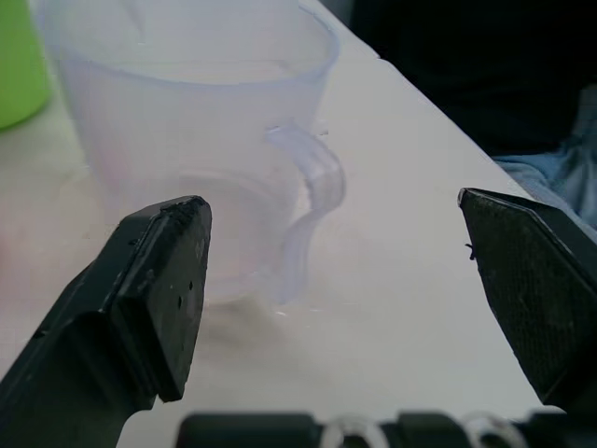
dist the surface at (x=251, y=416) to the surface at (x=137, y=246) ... 3.4 centimeters
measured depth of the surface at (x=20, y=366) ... 5.0 centimeters
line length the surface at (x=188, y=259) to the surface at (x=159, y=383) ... 2.4 centimeters
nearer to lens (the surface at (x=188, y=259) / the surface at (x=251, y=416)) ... the surface at (x=251, y=416)
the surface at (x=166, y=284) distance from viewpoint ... 6.4 centimeters
